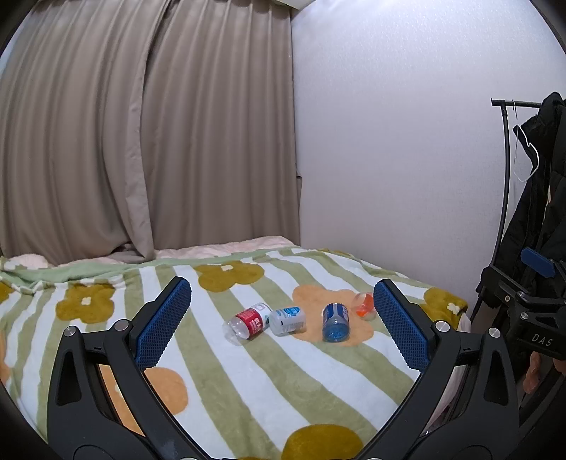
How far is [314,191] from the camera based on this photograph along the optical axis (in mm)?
1286

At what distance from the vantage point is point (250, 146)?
125.9 cm

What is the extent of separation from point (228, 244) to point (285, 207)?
17.80 inches

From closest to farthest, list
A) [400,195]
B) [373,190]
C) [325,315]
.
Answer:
1. [325,315]
2. [400,195]
3. [373,190]

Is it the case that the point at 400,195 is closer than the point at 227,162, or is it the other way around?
the point at 400,195

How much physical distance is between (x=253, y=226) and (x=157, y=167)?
2.278 feet

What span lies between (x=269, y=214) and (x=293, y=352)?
102.1 cm

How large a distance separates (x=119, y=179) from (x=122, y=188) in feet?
0.15

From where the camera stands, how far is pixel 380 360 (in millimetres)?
355

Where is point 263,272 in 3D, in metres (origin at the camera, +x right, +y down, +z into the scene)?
(-0.068, 0.180, 0.770)

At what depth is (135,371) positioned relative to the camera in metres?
0.04

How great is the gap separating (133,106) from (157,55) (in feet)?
1.25

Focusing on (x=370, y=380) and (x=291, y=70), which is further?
(x=291, y=70)

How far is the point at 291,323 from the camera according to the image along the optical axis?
0.47 m

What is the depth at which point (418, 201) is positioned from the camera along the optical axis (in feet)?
2.54

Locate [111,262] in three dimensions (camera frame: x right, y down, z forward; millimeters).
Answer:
(-764, 178, 740)

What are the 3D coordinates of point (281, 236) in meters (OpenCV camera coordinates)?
(-0.010, 0.090, 1.351)

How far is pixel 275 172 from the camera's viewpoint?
53.61 inches

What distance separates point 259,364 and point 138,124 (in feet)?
3.36

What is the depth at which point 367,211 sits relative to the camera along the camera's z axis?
0.99m

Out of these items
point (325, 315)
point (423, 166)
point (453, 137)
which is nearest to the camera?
point (325, 315)

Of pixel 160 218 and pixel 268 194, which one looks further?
pixel 268 194

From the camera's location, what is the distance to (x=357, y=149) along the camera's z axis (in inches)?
39.40
